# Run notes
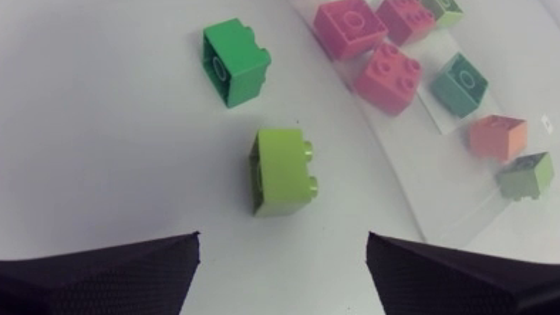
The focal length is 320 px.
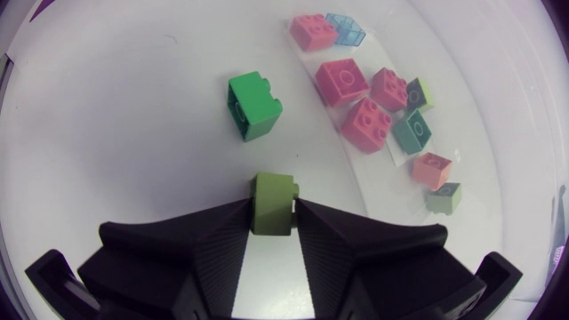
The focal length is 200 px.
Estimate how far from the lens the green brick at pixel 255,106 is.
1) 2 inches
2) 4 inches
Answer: 2
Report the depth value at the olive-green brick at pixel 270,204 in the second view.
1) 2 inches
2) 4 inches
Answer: 2
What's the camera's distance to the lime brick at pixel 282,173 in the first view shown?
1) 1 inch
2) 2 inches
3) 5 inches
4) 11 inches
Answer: 3
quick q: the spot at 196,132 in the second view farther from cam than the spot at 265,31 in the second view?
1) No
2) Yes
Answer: 1
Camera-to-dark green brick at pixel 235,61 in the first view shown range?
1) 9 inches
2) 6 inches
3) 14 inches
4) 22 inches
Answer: 2
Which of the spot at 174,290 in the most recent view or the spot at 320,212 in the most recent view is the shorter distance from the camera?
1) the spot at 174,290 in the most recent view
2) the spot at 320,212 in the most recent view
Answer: 1
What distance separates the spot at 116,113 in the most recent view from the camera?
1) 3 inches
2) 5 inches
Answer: 2
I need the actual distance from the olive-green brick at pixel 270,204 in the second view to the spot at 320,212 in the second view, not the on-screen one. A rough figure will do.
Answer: 1 inch.
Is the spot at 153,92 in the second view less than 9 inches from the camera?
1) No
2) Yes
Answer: 2
